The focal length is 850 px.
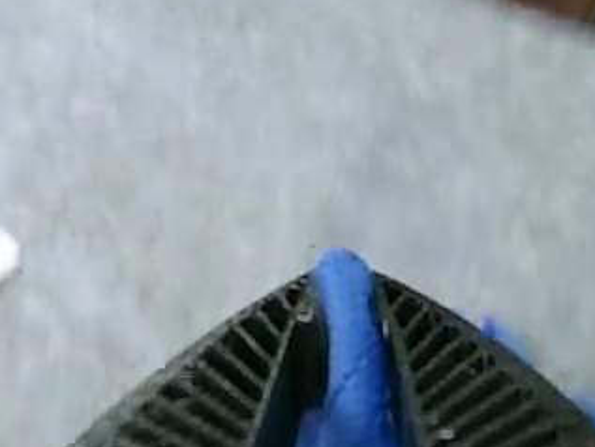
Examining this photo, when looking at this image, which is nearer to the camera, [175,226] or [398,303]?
[398,303]

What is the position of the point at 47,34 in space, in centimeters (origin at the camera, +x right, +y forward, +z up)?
(-11.8, 41.6, 9.0)

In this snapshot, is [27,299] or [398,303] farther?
[27,299]

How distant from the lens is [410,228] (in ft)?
1.198

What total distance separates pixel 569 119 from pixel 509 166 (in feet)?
0.133

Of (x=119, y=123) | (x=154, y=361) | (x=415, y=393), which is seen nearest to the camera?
(x=415, y=393)

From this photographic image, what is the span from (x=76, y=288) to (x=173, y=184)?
5.8 cm

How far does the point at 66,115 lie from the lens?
39.4 cm

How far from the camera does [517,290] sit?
0.351m

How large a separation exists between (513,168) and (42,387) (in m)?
0.213

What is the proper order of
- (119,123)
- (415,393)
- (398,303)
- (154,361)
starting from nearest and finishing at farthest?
(415,393) → (398,303) → (154,361) → (119,123)

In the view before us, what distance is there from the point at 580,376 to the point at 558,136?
11.3 centimetres

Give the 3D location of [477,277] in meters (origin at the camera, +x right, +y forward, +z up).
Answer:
(0.075, 0.354, -0.023)

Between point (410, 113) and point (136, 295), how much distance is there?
0.145m

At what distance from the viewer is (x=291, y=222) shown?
367mm

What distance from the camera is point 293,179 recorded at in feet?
1.237

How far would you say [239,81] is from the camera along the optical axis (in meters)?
0.401

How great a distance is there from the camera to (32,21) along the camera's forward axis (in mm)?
419

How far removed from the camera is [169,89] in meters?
0.400

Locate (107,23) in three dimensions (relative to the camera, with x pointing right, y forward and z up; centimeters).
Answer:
(-9.1, 41.8, 9.7)

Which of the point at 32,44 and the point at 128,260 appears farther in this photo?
the point at 32,44

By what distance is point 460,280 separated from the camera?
1.159ft

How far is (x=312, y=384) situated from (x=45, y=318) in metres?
0.248
